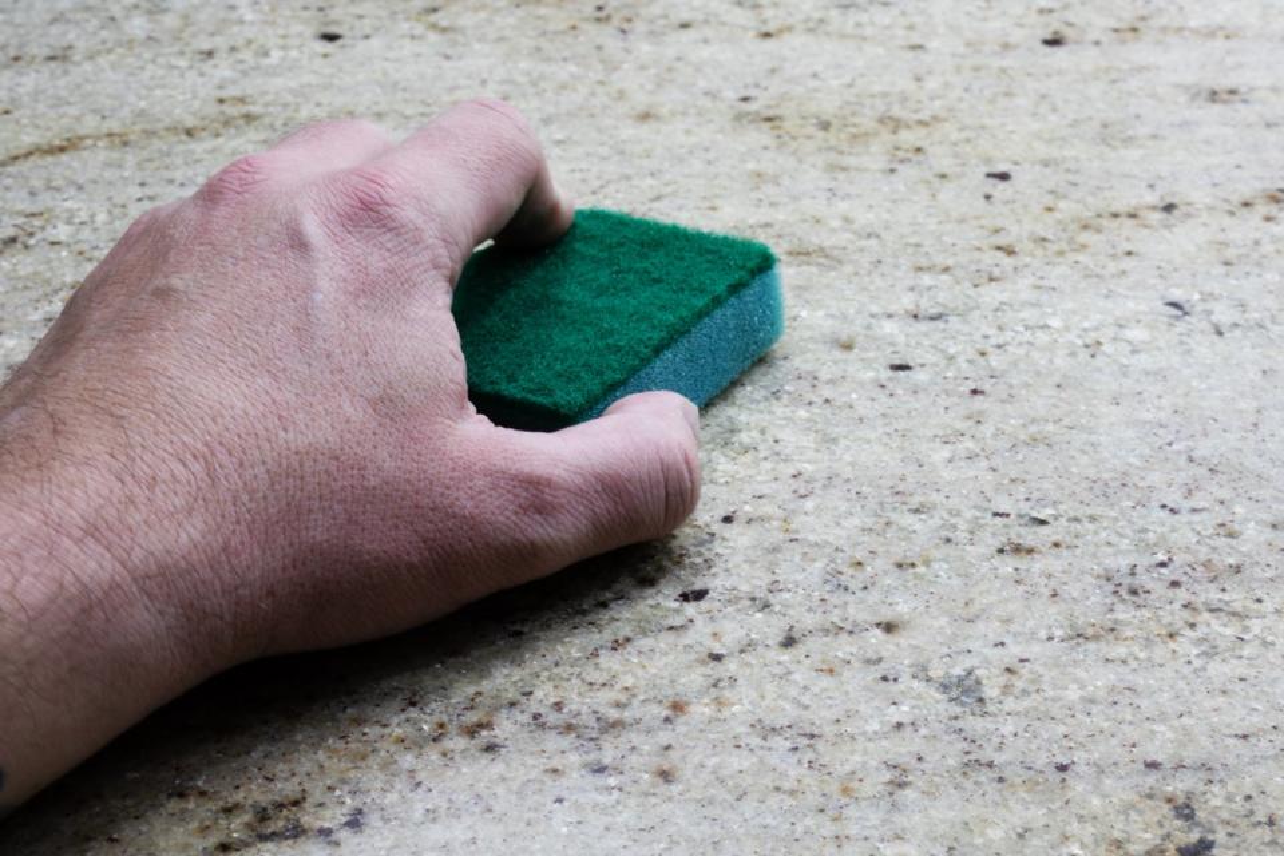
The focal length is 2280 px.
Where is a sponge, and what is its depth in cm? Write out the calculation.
Location: (613, 317)
Opposite edges: (463, 344), (779, 288)
Size in the image = sqrt((779 - 463)^2 + (344 - 288)^2) = 321 px
True size ≈ 7.5 cm
Depth = focal length * true size / size in the image = 2280 * 7.5 / 321 = 53.3 cm
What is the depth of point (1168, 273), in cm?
59.6
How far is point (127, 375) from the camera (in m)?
0.454
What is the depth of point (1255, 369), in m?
0.554
